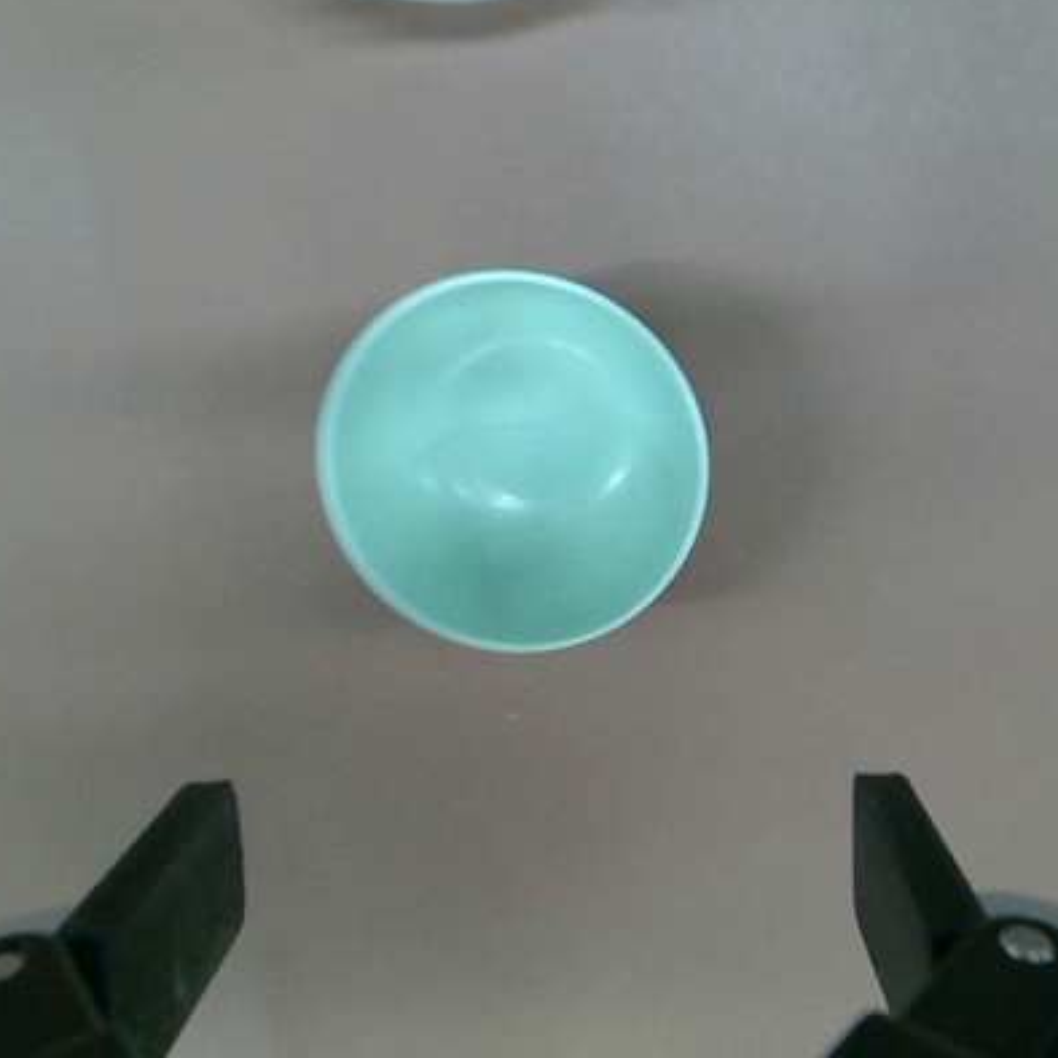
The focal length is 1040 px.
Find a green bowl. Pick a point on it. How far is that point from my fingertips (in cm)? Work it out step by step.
Where the fingertips would meet: at (547, 796), depth ~ 16.4 cm
Green bowl: at (511, 433), depth ~ 40.3 cm
Ahead = object depth - fingertip depth = 40.3 - 16.4 = 23.9 cm
Right of the fingertips ~ -3.0 cm
Down from the fingertips ~ -5.4 cm
Distance = sqrt(ahead**2 + right**2 + down**2) = sqrt(23.9**2 + (-3.0)**2 + (-5.4)**2) = 24.7 cm
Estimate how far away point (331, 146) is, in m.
0.388
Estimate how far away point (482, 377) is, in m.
0.398
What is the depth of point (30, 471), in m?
0.425
